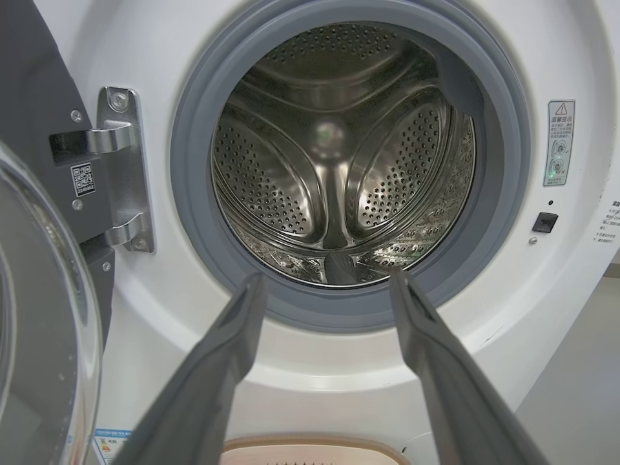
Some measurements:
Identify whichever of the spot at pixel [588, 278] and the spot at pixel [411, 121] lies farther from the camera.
the spot at pixel [411, 121]
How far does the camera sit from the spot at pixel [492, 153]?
27.5 centimetres
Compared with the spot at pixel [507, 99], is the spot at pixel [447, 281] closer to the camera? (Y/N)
N
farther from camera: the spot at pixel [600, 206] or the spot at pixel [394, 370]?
the spot at pixel [394, 370]
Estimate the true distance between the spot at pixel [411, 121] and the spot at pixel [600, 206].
33.3 centimetres
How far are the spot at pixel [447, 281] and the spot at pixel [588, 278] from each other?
15.2 centimetres
